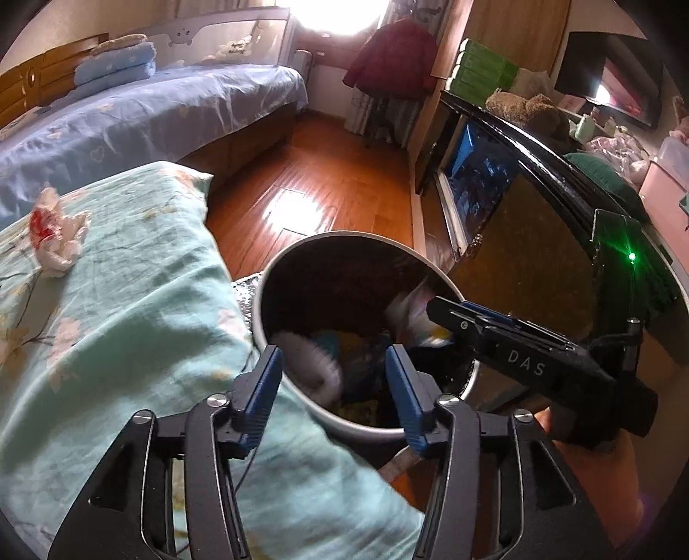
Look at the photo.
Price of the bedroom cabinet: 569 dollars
If you measured from the camera, how much farther would point column 363, row 440 be than the green floral cover at column 128, row 323, in centimeters?
2.3 centimeters
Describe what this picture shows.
A gripper is held over a round bin with items inside, in a bedroom with fabric-covered beds, a wooden floor and a cluttered cabinet.
Under 44 centimeters from the camera, the round trash bin at column 258, row 301? Write 1 for yes and 0 for no.
1
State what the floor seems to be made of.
The floor seems to be made of polished wood.
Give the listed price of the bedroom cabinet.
569 dollars
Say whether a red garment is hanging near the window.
Yes, a dark red garment is hanging near the window.
